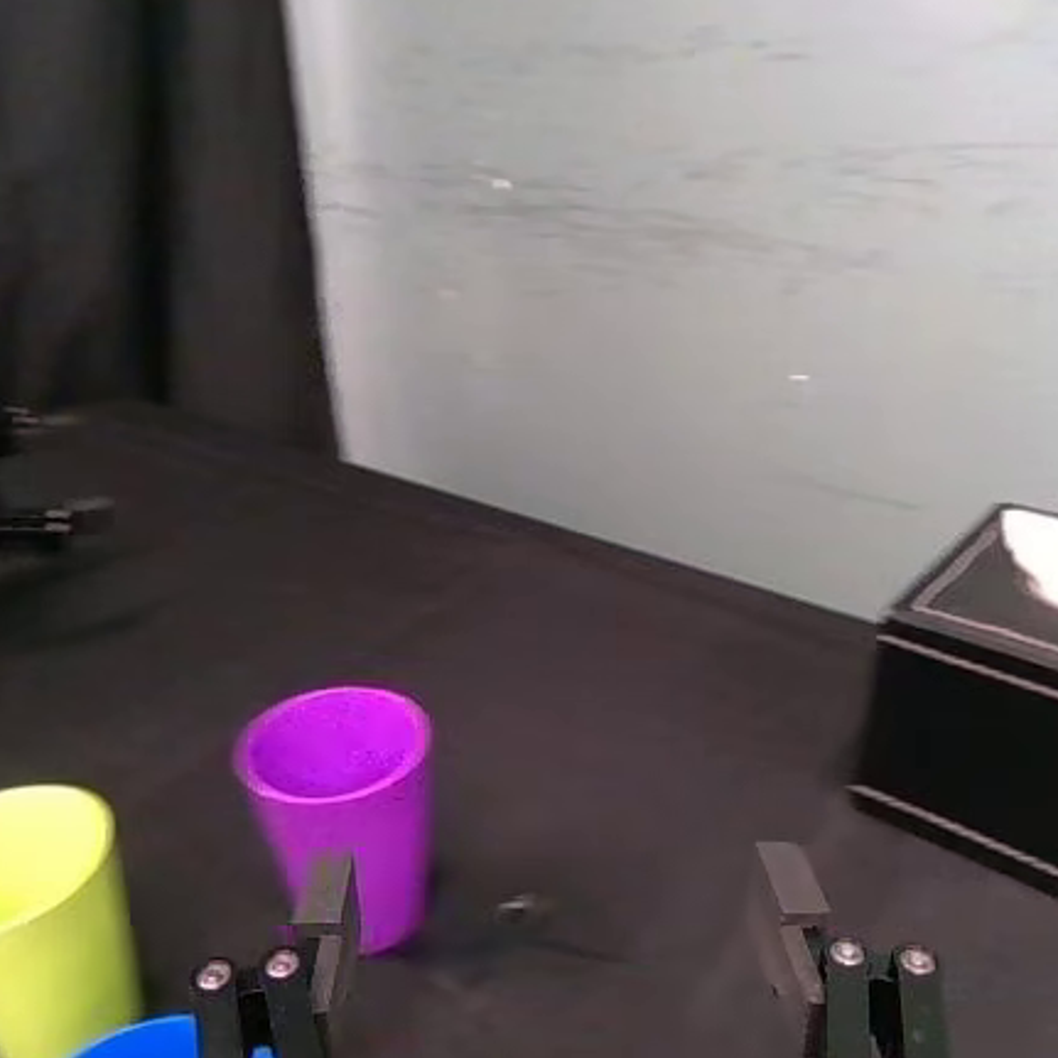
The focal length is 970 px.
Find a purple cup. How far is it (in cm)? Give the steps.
Position in the image: (342, 806)
Edge pixels: (258, 819), (428, 819)
Apparent size = 428 - 258 = 170 px
True size ≈ 5.7 cm
Distance from the camera = focal length * true size / apparent size = 970 * 5.7 / 170 = 32.5 cm
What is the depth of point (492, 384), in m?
1.01
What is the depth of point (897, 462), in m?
0.75
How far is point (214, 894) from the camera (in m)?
0.38
